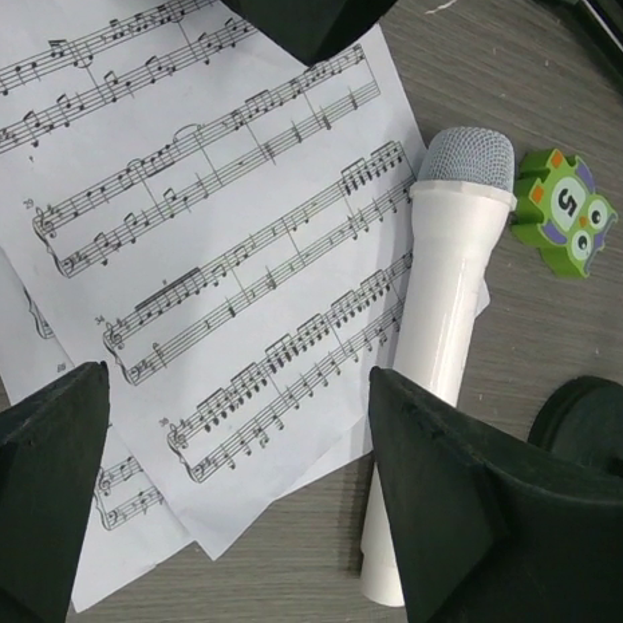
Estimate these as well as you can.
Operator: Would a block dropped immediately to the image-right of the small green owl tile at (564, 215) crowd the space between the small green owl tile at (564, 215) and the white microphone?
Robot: No.
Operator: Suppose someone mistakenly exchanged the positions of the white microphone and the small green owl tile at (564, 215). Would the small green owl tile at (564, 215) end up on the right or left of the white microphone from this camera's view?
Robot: Left.
